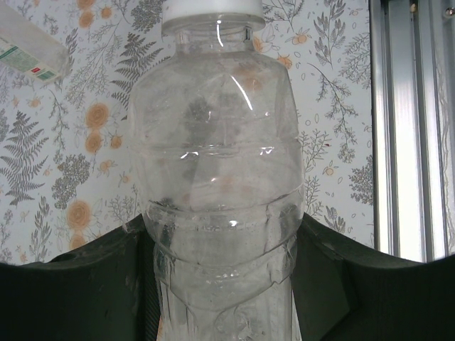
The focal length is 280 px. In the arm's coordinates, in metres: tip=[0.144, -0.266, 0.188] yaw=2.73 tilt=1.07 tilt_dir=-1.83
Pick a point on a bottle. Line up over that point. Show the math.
Bottle: at (29, 50)
Where the gripper would land: (227, 206)
Error right in the image: about -0.320 m
Error up in the image: about 0.227 m
Image right, in the arm's axes = (cos(yaw), sin(yaw)) = (cos(2.73), sin(2.73)) = (-0.916, 0.400)
Image up, in the arm's axes = (-sin(yaw), cos(yaw)) = (-0.400, -0.916)
Move = error right * image right + error up * image up = -0.320 * (-0.916, 0.400) + 0.227 * (-0.400, -0.916) = (0.202, -0.336) m
Goal = tip + move = (0.144, -0.266) + (0.202, -0.336) = (0.346, -0.602) m
Length of the move = sqrt(0.202^2 + (-0.336)^2) = 0.392 m
Lined up to begin with (within 0.02 m)? 0.392 >= 0.02, so no
